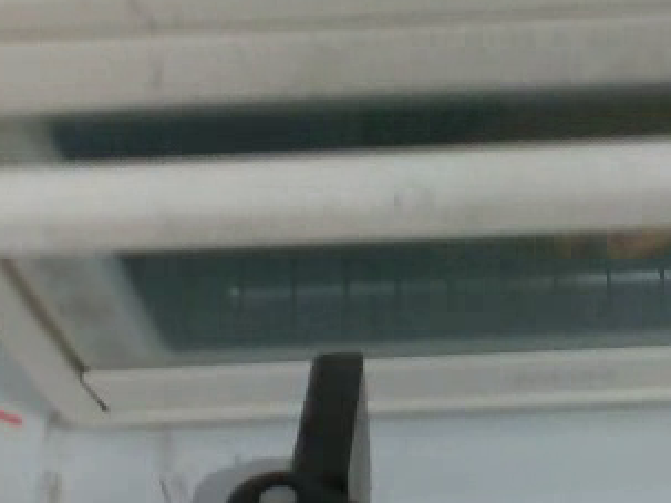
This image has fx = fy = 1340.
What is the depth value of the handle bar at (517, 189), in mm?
361
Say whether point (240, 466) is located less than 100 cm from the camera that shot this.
Yes.
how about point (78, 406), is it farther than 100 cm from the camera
No.
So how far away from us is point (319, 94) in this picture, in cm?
37.5
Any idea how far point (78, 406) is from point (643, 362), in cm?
24.8
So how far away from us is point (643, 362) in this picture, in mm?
586
